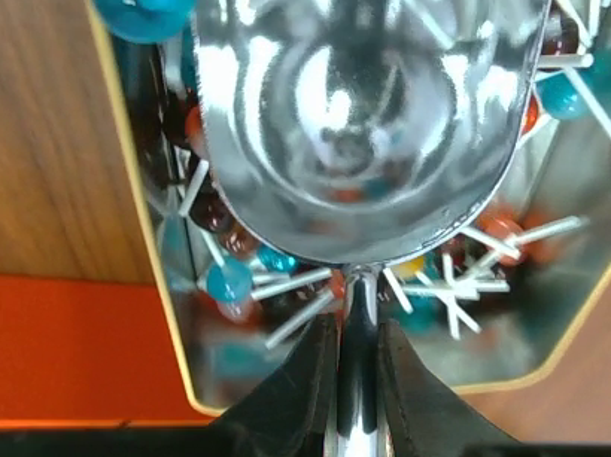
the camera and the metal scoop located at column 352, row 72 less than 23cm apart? yes
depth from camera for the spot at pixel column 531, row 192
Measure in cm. 18.6cm
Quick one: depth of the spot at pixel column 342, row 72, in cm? 10.8cm
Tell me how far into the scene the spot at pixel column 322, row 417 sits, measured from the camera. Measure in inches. 3.4in
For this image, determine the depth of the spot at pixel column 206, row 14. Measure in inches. 3.9in
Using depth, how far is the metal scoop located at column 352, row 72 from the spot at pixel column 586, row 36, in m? 0.073m
